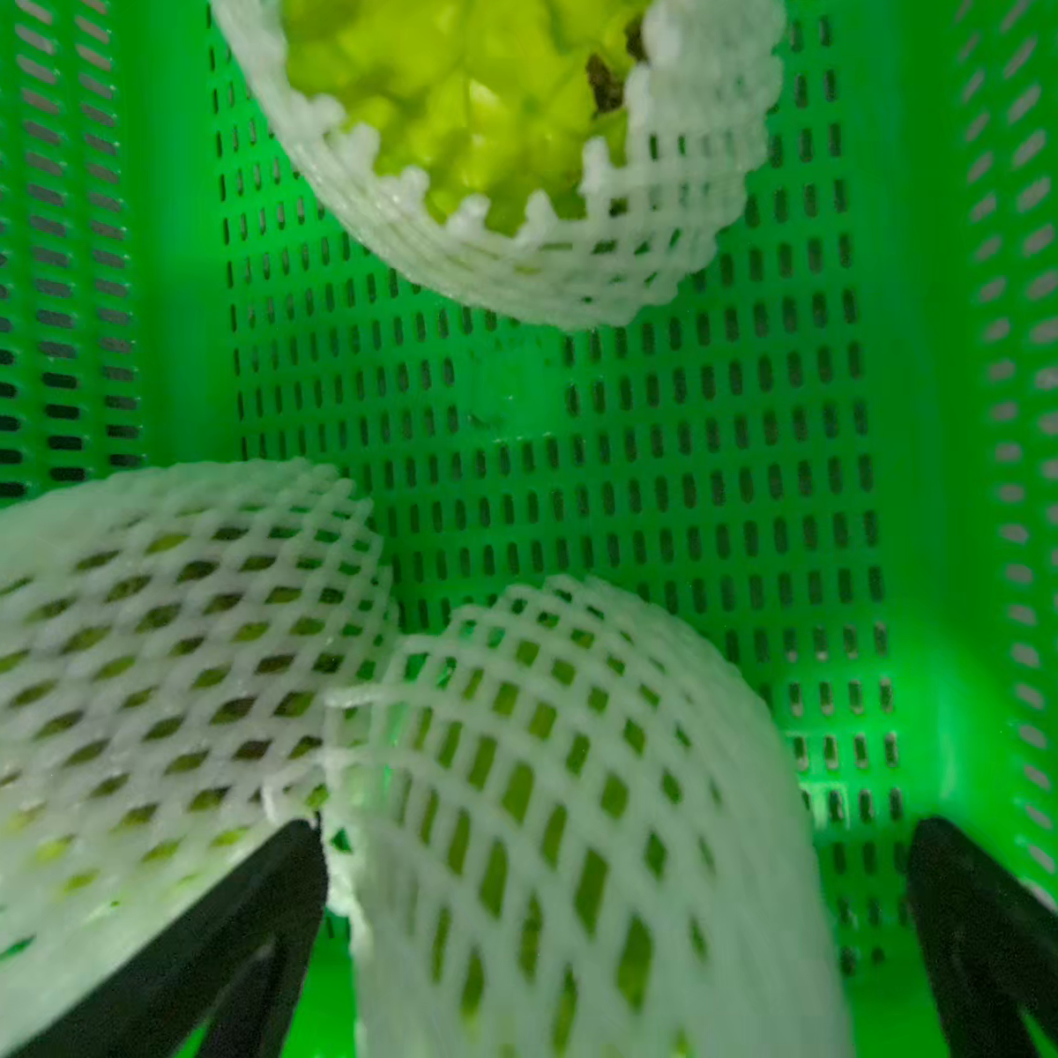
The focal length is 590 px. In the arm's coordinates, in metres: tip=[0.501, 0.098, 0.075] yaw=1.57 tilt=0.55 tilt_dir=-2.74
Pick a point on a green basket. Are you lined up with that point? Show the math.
Green basket: at (998, 453)
Where the gripper would land: (603, 853)
Gap right in the picture ≈ 0.072 m
Gap up in the picture ≈ 0.064 m
Picture right, in the arm's axes = (cos(yaw), sin(yaw)) = (cos(1.57), sin(1.57)) = (0.001, 1.000)
Picture up, in the arm's axes = (-sin(yaw), cos(yaw)) = (-1.000, 0.001)
Move = gap right × picture right + gap up × picture up = 0.072 × (0.001, 1.000) + 0.064 × (-1.000, 0.001) = (-0.064, 0.072) m
New position = tip + move = (0.501, 0.098) + (-0.064, 0.072) = (0.437, 0.170) m
Distance to move = √((-0.064)² + 0.072²) = 0.096 m
Lined up (within 0.02 m)? 0.096 ≥ 0.02, so no
